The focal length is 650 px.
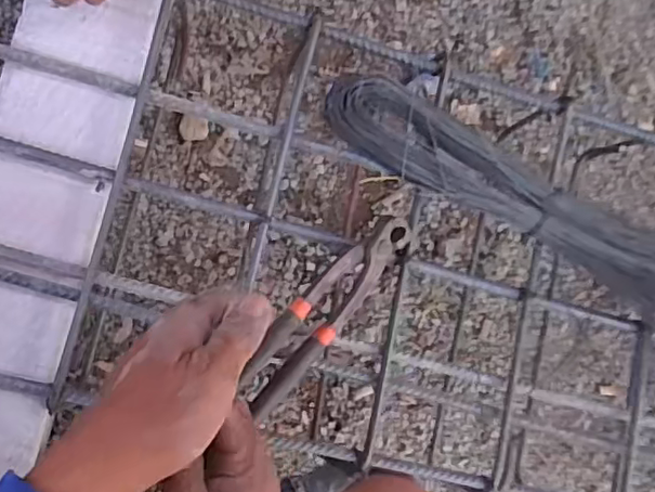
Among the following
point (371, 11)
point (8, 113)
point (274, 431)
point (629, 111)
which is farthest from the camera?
point (629, 111)

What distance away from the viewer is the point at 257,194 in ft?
2.383

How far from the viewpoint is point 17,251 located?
438 mm

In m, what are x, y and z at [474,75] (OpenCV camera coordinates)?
(0.167, -0.202, 0.838)

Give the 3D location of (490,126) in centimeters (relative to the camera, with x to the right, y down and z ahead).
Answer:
(18.7, -14.2, 84.2)

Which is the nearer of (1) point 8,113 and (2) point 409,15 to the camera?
(1) point 8,113

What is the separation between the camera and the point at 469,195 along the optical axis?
0.541 m

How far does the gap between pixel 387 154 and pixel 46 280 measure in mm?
266

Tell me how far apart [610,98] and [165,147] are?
56.4cm

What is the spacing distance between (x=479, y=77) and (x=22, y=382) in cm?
63.6

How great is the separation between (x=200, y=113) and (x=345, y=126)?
11.0 centimetres

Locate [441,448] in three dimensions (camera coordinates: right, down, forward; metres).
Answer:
(0.124, 0.234, 0.776)

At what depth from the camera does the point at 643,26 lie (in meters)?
0.919

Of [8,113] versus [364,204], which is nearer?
[8,113]

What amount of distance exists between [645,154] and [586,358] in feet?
0.853

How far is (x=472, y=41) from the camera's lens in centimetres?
83.5

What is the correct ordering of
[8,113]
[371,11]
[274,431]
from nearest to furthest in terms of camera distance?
[8,113]
[274,431]
[371,11]

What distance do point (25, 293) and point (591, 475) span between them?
2.309ft

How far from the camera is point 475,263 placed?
83.1 centimetres

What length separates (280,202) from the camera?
740 mm

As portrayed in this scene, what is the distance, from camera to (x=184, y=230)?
2.288 ft

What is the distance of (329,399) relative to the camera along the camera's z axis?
0.736 m
